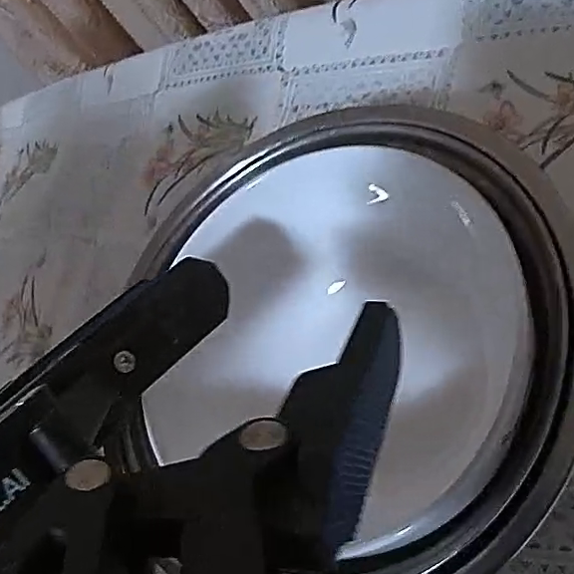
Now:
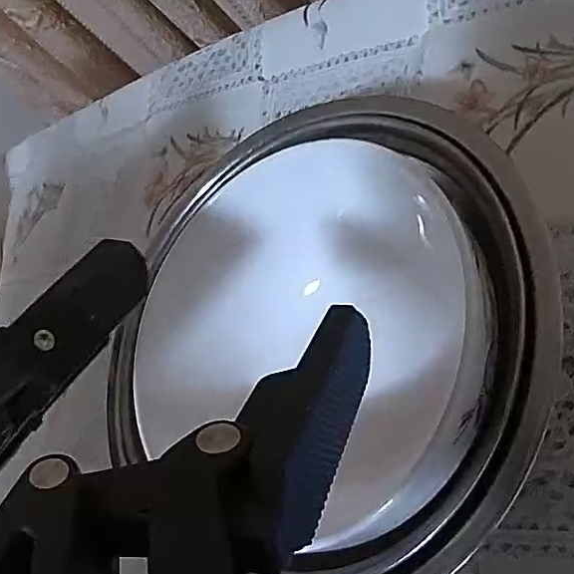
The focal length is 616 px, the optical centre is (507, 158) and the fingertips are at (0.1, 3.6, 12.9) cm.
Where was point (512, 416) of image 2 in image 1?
[548, 440]
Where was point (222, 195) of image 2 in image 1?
[252, 187]
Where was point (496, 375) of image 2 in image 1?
[531, 398]
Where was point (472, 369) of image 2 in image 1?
[516, 389]
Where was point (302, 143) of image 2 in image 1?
[341, 145]
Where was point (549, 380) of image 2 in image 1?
out of view
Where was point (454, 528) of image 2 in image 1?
[481, 544]
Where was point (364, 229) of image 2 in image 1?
[399, 237]
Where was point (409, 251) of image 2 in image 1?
[444, 268]
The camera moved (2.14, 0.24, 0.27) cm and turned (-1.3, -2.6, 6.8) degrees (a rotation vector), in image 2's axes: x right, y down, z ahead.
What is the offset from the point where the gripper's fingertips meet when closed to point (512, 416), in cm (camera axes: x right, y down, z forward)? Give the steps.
Same point in image 1: (548, 440)
Lens distortion: noticeable, but triangulation still works here
Corrected for the turn = (548, 440) rotated by (1.3, 2.6, -6.8) degrees = (608, 416)
Disparity in x = 608 - 512 = 96 px
Pixels from centre = 608 - 507 = 101 px
Depth = (focal length * move right - pixels from centre * move ahead) / disparity = (616 * 2.14 - 101 * 0.27) / 96 = (1318.24 - 27.27) / 96 = 1290.97 / 96 = 13.4 cm
Right of the camera: about 0.1 cm
Down from the camera: about 6.0 cm
Offset = (right, down, depth) - fingertips = (0.1, 6.0, 13.4) - (0.1, 3.6, 12.9) = (0.0, 2.4, 0.5) cm
Between the fingers? no
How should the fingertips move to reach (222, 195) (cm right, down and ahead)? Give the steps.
Same point in image 1: (252, 187)
Lens distortion: too large to triangulate
Depth: about 18.2 cm
Right of the camera: about -9.1 cm
Down from the camera: about 1.2 cm
Offset = (right, down, depth) - fingertips = (-9.1, 1.2, 18.2) - (0.1, 3.6, 12.9) = (-9.2, -2.4, 5.3) cm
Between the fingers? no
